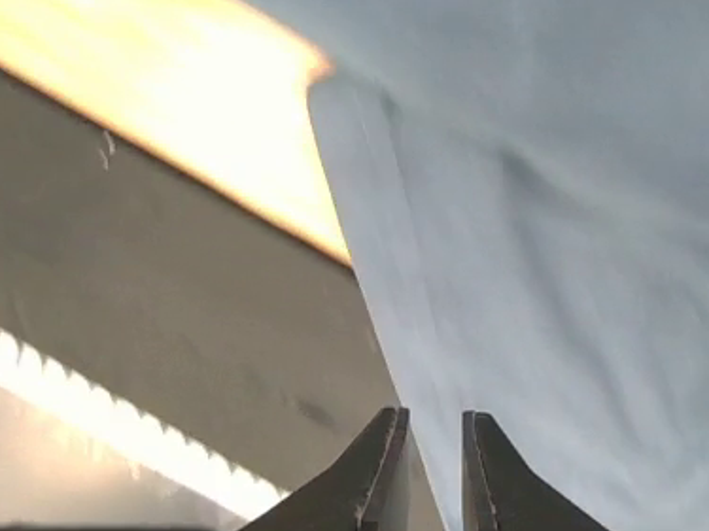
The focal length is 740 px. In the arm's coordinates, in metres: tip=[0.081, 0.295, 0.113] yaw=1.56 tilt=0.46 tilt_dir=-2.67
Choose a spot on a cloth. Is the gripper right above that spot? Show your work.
Cloth: at (683, 159)
Where the gripper would land: (510, 256)
Offset right in the image ≈ 0.050 m
Offset up in the image ≈ 0.035 m
Image right, in the arm's axes = (cos(yaw), sin(yaw)) = (cos(1.56), sin(1.56)) = (0.011, 1.000)
Image up, in the arm's axes = (-sin(yaw), cos(yaw)) = (-1.000, 0.011)
Move = offset right · image right + offset up · image up = 0.050 · (0.011, 1.000) + 0.035 · (-1.000, 0.011) = (-0.034, 0.050) m
New position = tip + move = (0.081, 0.295) + (-0.034, 0.050) = (0.047, 0.345) m
Length of the move = √((-0.034)² + 0.050²) = 0.060 m
Lined up (within 0.02 m)? 0.060 ≥ 0.02, so no
